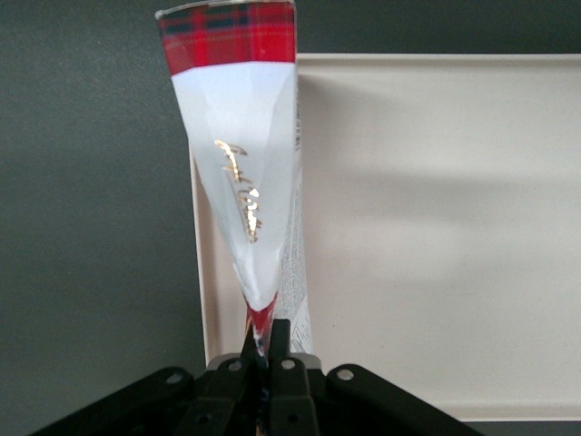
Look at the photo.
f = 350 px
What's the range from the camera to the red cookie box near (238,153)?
About 12.2 cm.

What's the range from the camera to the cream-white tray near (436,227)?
About 24.5 cm.

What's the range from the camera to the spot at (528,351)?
About 27.0 cm.

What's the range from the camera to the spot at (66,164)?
About 23.3 cm.

